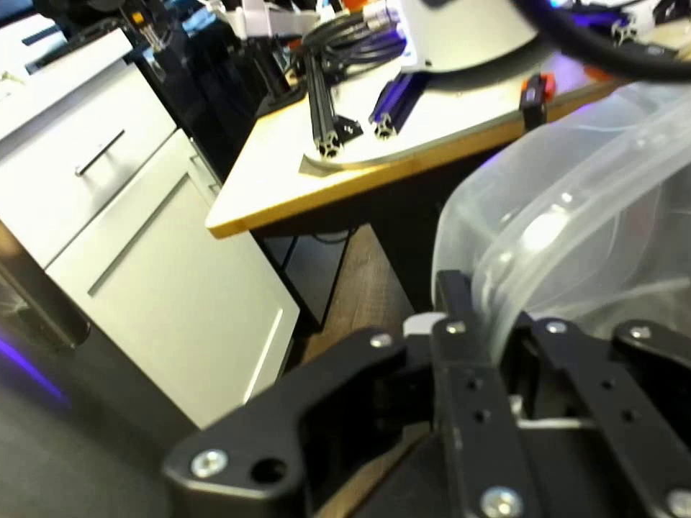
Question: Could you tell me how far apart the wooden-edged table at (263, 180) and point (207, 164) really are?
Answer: About 0.689 meters.

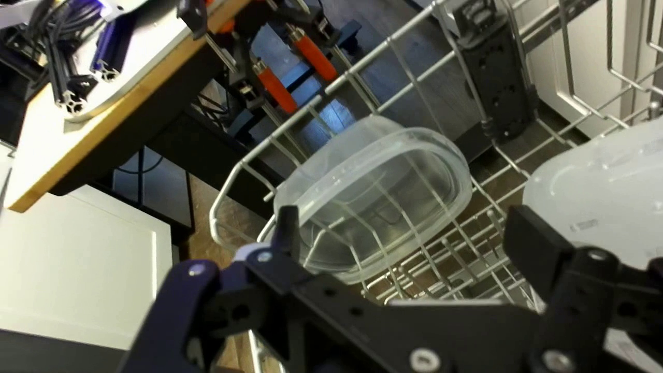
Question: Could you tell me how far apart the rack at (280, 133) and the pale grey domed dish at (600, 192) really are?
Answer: About 0.233 meters.

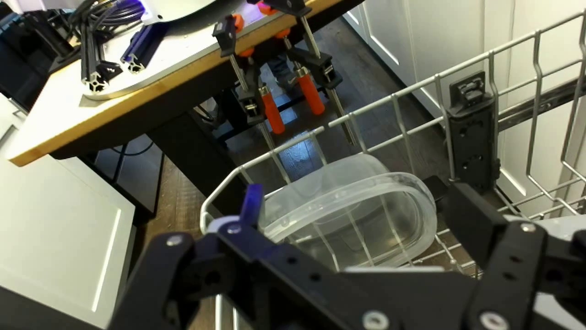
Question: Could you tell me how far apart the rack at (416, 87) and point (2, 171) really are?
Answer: About 1.116 meters.

